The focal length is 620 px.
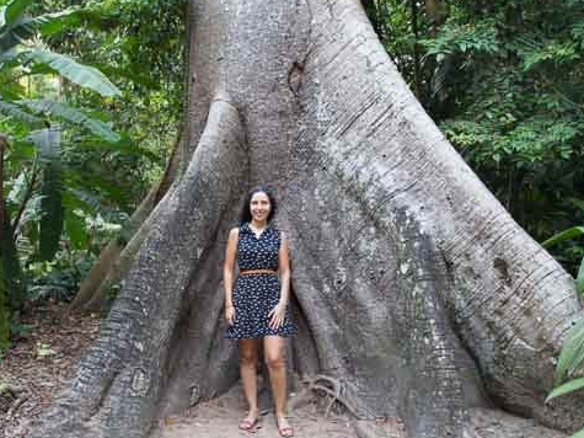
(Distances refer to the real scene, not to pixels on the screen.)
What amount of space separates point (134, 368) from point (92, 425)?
41cm

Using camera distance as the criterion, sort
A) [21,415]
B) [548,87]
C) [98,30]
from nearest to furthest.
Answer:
[21,415] → [548,87] → [98,30]

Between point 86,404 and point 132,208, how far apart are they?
311 centimetres

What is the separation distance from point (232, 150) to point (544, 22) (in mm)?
2273

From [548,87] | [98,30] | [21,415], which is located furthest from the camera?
[98,30]

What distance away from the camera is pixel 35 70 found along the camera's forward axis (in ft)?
13.8

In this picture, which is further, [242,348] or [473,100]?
[473,100]

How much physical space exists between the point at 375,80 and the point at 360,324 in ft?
5.26

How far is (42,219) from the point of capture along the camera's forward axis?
4702 mm

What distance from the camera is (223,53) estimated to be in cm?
474

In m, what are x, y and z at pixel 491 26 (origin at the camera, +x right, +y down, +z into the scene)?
(1.30, -1.26, 4.25)

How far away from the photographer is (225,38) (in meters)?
4.75

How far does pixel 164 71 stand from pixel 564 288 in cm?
453

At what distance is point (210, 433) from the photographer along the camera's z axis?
3718 mm

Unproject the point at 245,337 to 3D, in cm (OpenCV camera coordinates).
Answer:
(-30, 75, 386)

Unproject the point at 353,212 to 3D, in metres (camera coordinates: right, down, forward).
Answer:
(0.39, -0.04, 4.08)

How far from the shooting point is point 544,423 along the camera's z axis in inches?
134

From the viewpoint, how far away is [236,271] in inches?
161

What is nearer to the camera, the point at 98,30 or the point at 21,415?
the point at 21,415

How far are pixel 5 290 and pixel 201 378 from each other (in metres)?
1.97

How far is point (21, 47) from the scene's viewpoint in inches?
172

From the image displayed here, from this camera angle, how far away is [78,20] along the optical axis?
501 cm

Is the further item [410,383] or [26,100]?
[26,100]
